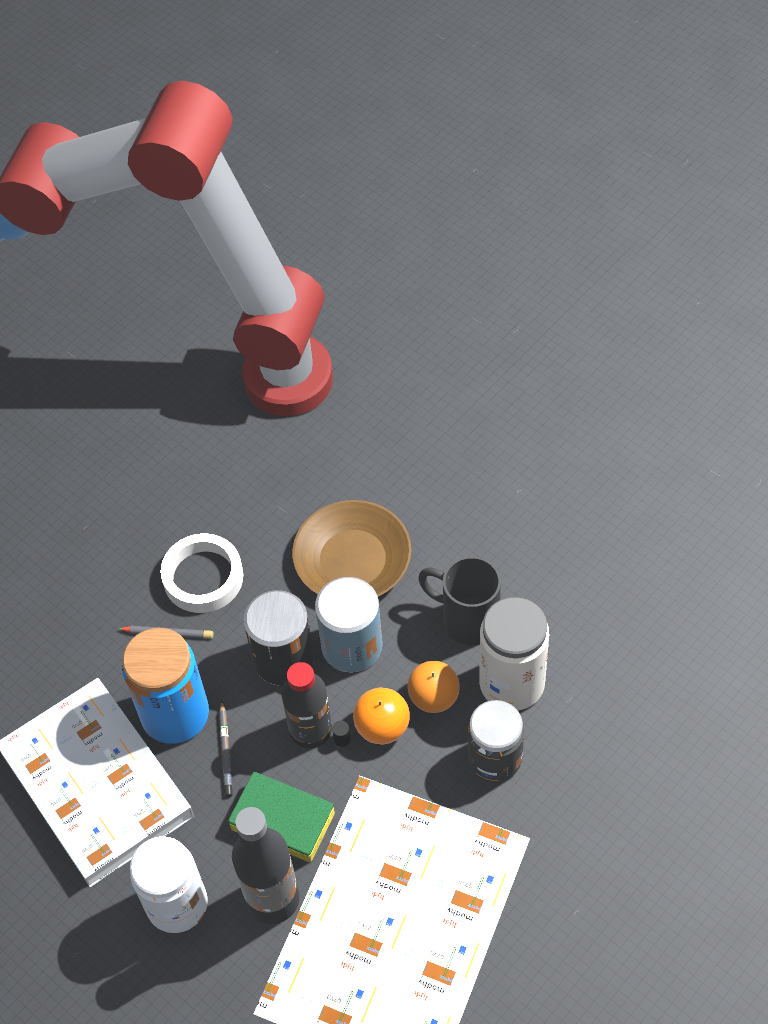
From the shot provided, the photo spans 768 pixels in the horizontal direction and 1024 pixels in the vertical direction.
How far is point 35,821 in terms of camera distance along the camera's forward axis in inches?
77.41

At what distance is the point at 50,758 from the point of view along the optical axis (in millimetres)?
1975

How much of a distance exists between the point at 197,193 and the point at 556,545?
622 millimetres

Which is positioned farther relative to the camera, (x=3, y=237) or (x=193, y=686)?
(x=3, y=237)

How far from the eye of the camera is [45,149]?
201.3 centimetres

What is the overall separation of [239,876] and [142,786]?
8.53 inches

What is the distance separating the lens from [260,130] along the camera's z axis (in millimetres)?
2530

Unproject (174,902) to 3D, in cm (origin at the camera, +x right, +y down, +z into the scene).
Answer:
(-22.2, 41.4, 180.5)

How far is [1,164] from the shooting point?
2.516 meters

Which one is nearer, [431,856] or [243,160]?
[431,856]

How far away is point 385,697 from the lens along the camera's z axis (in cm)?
196.6

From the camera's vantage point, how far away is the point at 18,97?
258.8cm

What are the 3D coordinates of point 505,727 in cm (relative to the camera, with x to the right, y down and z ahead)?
(13.6, 24.1, 190.0)

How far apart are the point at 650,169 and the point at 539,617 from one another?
2.781 feet

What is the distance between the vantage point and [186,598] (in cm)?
208.6

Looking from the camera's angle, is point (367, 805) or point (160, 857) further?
point (367, 805)

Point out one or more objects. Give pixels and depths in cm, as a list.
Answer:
- pen (181, 631): 207.9 cm

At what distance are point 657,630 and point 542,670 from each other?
0.615ft
